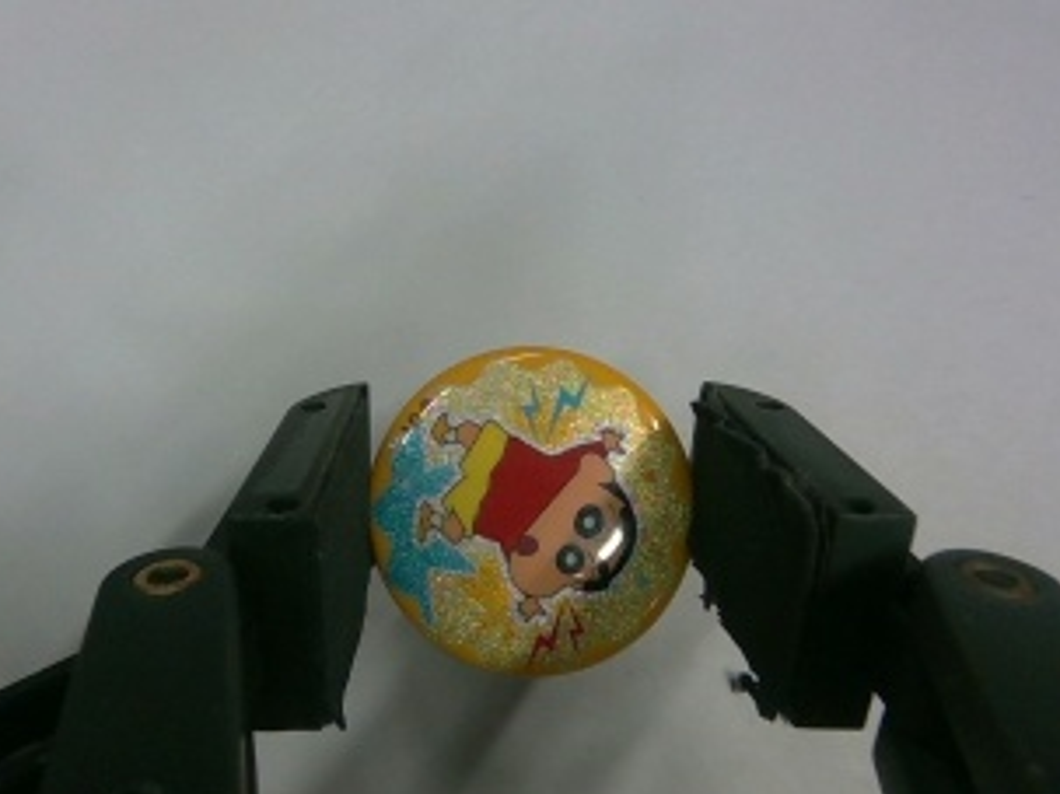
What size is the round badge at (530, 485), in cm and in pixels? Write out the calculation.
Actual span ~ 3.9 cm
Edges: (530, 348), (530, 673)
Apparent span = 673 - 348 = 325 px
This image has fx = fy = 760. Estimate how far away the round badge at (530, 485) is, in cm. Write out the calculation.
Depth = focal length * actual span / apparent span = 760 * 3.9 / 325 = 9.1 cm
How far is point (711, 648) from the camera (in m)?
0.130
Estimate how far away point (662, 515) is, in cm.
9.0
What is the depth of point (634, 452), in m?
0.090
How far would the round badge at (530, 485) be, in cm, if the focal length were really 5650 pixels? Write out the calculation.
Depth = focal length * actual span / apparent span = 5650 * 3.9 / 325 = 67.8 cm
